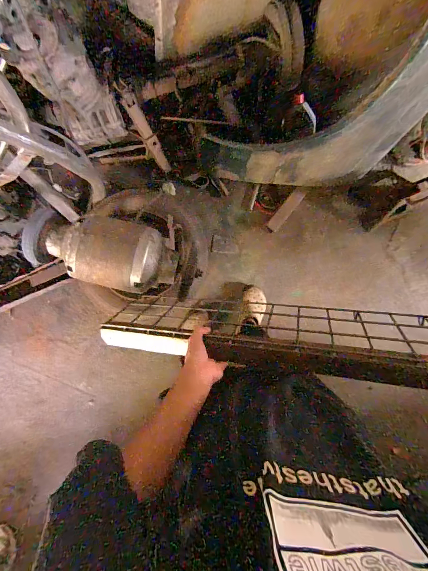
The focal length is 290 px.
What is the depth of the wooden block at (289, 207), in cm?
116.2
